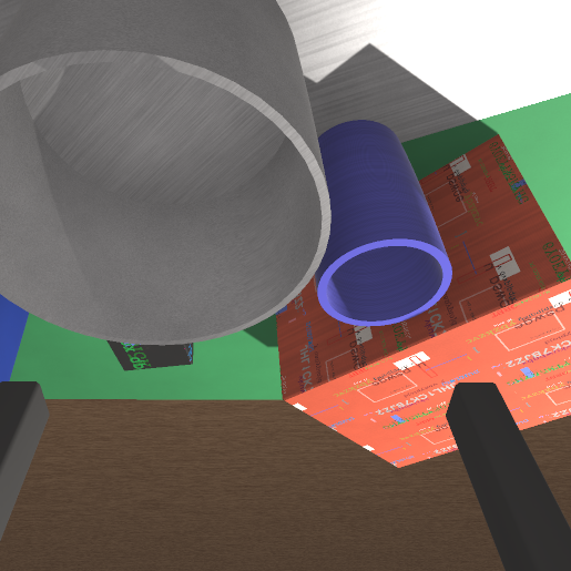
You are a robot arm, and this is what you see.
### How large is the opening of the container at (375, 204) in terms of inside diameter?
5 centimeters

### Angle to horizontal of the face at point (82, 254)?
89 deg

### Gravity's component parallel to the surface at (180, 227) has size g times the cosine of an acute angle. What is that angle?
1 deg

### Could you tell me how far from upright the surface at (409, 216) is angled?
0 deg

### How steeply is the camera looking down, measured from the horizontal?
41 deg

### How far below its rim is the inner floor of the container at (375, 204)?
7 centimeters

